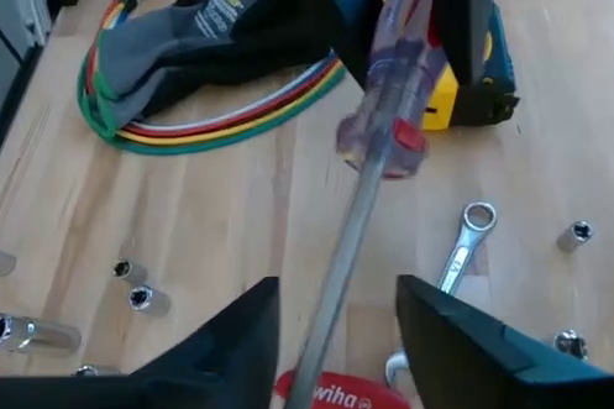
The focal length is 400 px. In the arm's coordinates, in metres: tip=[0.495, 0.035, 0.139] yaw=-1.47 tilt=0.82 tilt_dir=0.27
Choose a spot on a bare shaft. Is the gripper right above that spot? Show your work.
Bare shaft: pixel (352, 235)
Where the gripper would land: (342, 291)
Offset right in the picture ≈ 0.005 m
Offset up in the picture ≈ 0.009 m
Picture right, in the arm's axes = (cos(yaw), sin(yaw)) = (cos(-1.47), sin(-1.47)) = (0.101, -0.995)
Picture up, in the arm's axes = (-sin(yaw), cos(yaw)) = (0.995, 0.101)
Move = offset right · picture right + offset up · picture up = 0.005 · (0.101, -0.995) + 0.009 · (0.995, 0.101) = (0.009, -0.004) m
New position = tip + move = (0.495, 0.035) + (0.009, -0.004) = (0.504, 0.031) m
Distance to move = √(0.009² + (-0.004)²) = 0.010 m
Lined up (within 0.02 m)? 0.010 < 0.02, so yes
